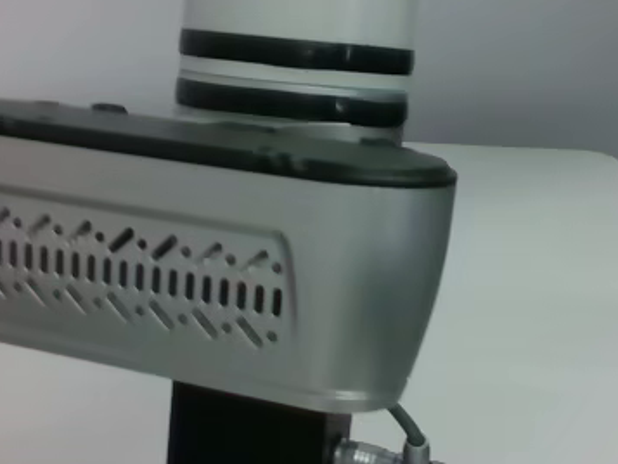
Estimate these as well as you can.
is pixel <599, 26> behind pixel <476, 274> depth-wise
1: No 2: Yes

2

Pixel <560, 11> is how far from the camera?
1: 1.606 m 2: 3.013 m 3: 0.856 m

3

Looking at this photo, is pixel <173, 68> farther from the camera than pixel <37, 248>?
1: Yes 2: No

1

